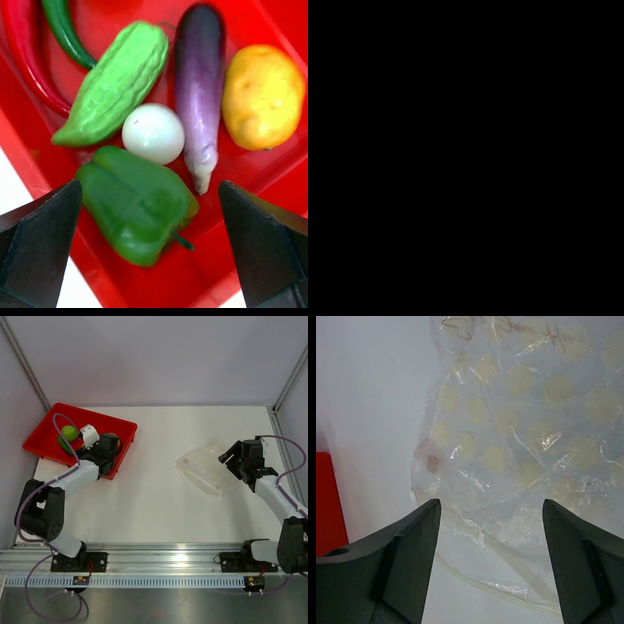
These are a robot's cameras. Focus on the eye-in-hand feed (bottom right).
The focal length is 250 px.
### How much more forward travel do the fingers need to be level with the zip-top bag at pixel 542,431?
Roughly 10.1 centimeters.

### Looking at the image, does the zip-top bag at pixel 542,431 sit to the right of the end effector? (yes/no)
Yes.

